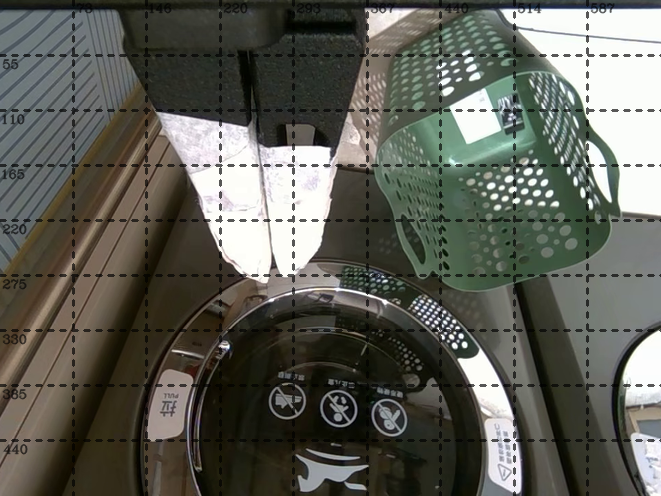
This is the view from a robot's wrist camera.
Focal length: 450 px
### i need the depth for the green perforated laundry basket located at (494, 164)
37.5 inches.

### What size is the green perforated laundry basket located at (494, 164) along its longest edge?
17.7 inches.

